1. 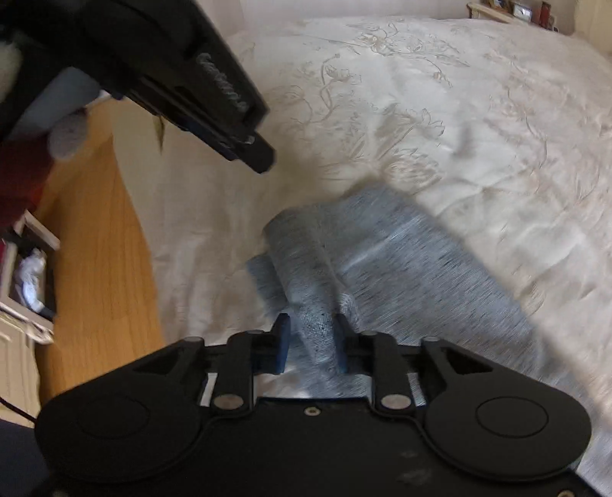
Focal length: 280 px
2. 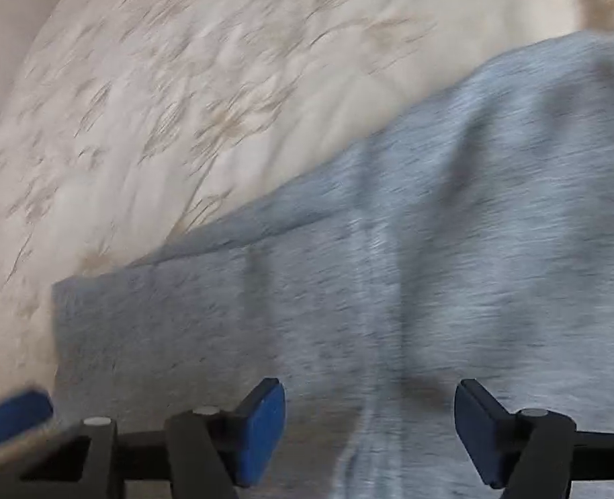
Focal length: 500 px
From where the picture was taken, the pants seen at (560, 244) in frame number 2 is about seven inches away.
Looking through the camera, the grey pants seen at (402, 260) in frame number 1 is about eight inches away.
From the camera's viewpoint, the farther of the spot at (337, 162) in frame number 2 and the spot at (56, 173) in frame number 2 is the spot at (56, 173) in frame number 2.
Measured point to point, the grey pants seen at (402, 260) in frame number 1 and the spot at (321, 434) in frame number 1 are seven inches apart.
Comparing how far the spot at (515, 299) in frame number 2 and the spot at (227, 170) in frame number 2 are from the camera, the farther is the spot at (227, 170) in frame number 2.
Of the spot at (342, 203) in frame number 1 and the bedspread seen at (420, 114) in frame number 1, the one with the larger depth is the bedspread seen at (420, 114) in frame number 1.
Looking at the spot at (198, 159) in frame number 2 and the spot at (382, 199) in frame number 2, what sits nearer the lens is the spot at (382, 199) in frame number 2.
